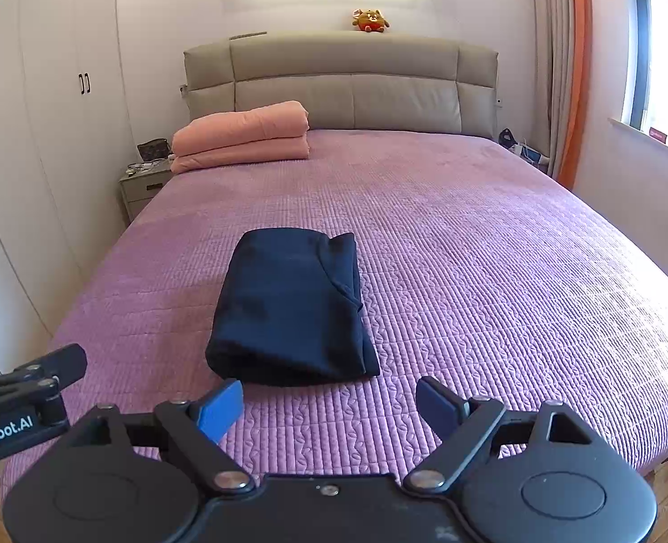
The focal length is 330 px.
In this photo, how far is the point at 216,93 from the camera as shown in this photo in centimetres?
155.6

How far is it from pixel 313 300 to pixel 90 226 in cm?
152.2

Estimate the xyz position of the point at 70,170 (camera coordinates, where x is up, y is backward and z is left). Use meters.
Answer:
(0.516, -1.165, 1.256)

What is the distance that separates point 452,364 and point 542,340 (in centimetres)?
19.4

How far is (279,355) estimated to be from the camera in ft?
1.347

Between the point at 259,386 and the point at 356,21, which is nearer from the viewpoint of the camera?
the point at 259,386

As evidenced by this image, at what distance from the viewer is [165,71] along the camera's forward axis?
1562 mm

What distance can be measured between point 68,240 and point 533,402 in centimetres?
176.0

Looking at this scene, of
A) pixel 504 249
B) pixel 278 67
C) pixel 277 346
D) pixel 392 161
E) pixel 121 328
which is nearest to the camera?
pixel 277 346

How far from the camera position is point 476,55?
5.019 ft

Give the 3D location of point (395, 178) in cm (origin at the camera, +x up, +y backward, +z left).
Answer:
(32.5, -110.4, -21.2)

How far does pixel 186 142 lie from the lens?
1.178 metres

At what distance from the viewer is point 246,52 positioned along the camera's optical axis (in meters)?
1.468

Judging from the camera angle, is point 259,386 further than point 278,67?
No

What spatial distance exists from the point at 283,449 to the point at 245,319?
18.1 centimetres

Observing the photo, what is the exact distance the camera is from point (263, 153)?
1254 mm

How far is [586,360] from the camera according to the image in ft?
1.450

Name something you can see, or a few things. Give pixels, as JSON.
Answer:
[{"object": "window", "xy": [642, 77]}]
